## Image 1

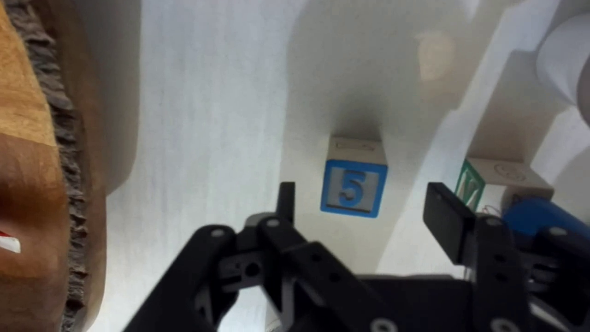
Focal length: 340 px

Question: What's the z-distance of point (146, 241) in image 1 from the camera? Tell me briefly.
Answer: I'd say 23.5 cm.

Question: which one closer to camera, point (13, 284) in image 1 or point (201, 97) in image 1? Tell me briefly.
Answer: Should be point (201, 97) in image 1.

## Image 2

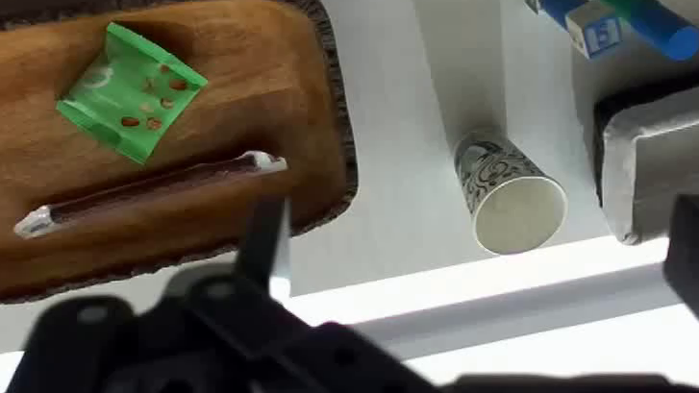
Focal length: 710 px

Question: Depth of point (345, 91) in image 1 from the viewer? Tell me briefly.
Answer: Estimated at 17.3 cm.

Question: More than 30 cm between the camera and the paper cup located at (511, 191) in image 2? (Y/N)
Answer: Y

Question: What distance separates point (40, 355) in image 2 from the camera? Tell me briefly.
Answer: I'd estimate 9.9 cm.

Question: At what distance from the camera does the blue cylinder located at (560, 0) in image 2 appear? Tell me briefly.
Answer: Maybe 57.2 cm.

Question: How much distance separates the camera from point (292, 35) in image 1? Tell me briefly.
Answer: Point (292, 35) in image 1 sits about 16.4 cm away.

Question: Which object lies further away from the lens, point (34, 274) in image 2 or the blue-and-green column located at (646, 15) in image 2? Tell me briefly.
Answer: I'd go with point (34, 274) in image 2.

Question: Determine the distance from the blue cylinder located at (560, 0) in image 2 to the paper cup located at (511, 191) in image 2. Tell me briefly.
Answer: Roughly 16.8 cm in a straight line.

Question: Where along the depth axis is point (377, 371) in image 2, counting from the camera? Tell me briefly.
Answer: Looks like 9.1 cm.

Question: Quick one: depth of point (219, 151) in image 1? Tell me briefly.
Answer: Maybe 19.7 cm.

